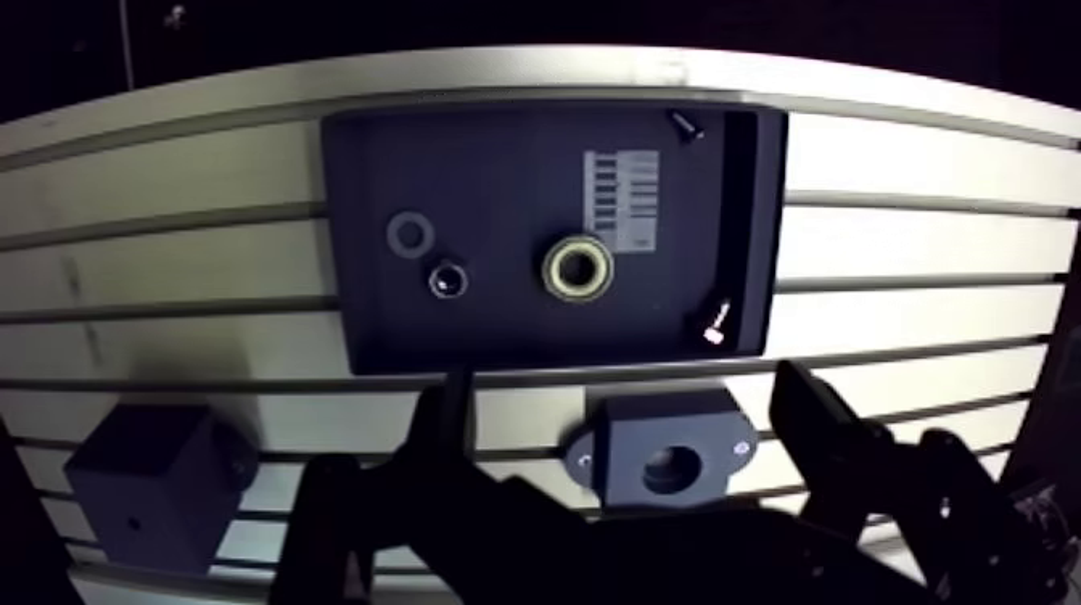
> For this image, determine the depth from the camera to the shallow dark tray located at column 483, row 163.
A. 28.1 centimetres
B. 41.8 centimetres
A. 28.1 centimetres
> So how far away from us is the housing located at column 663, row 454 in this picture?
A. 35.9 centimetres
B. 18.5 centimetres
A. 35.9 centimetres
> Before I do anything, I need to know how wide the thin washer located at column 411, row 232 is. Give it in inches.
0.9 inches.
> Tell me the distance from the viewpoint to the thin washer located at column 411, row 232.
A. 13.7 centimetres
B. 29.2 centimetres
B. 29.2 centimetres
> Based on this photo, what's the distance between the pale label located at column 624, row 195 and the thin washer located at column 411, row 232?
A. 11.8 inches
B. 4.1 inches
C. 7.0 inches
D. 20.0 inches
B. 4.1 inches
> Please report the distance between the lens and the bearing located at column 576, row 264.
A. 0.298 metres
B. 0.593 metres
A. 0.298 metres
